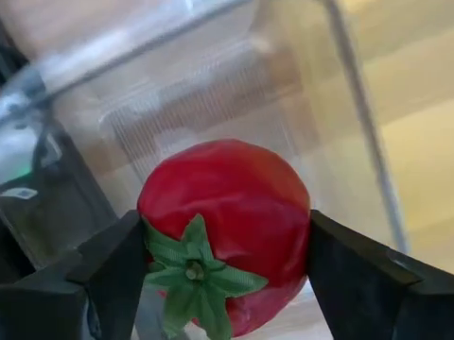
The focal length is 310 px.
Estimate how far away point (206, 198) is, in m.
0.089
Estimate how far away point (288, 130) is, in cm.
21.1
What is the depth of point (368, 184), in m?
0.221
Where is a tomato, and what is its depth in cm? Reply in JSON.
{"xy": [227, 182], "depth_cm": 9.0}
